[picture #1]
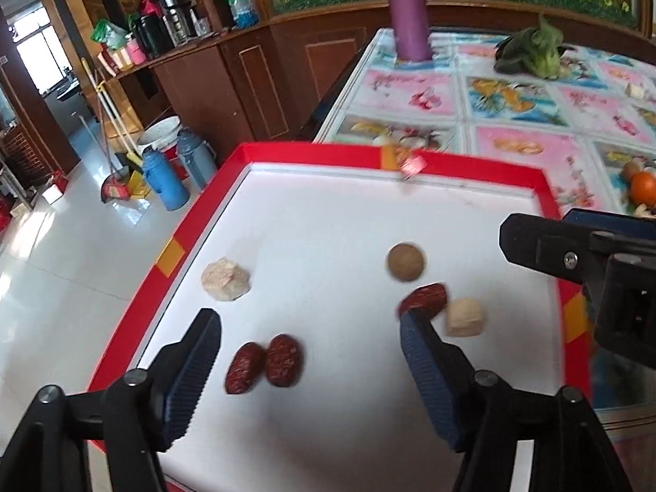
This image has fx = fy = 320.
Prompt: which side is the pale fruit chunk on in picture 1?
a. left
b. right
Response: a.

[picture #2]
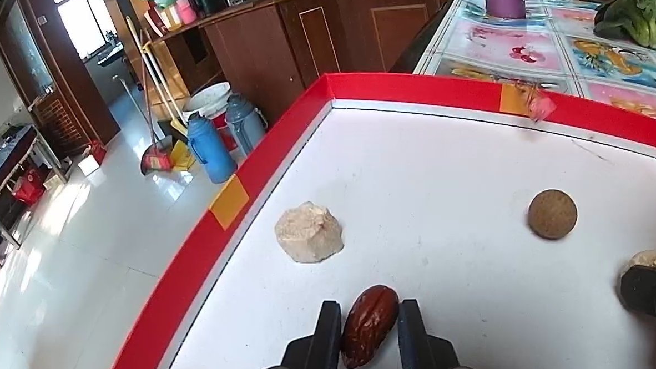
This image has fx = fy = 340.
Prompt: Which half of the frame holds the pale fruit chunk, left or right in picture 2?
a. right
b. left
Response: a.

